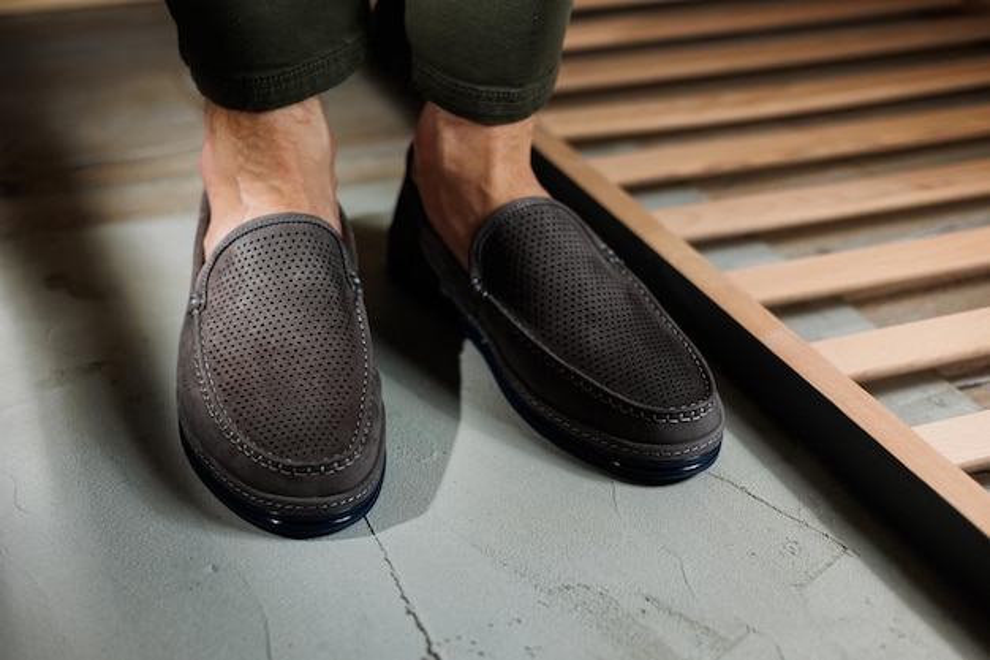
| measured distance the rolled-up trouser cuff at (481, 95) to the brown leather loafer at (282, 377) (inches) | 7.5 |
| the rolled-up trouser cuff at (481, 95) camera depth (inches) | 32.2 |
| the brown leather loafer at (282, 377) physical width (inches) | 4.0 |
